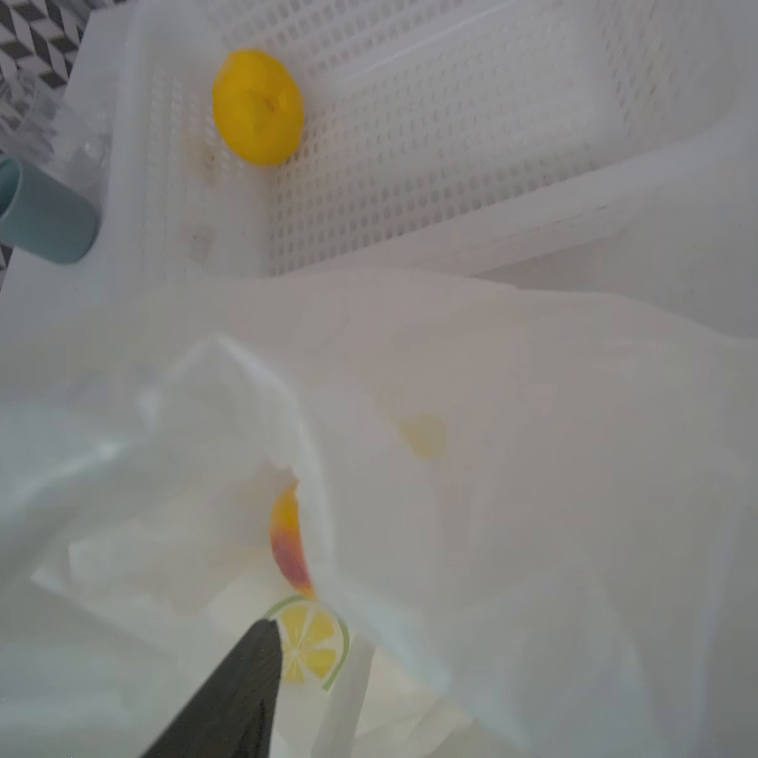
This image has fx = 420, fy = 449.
Does dragging the yellow fruit at (258, 98) rightward take it away from the middle of the image?
no
If the yellow fruit at (258, 98) were pushed a little toward the left edge of the frame, would it get farther from the centre?
yes
Mirror this picture across its horizontal midline: is the white basket at (498, 122) now left or right of centre?
right
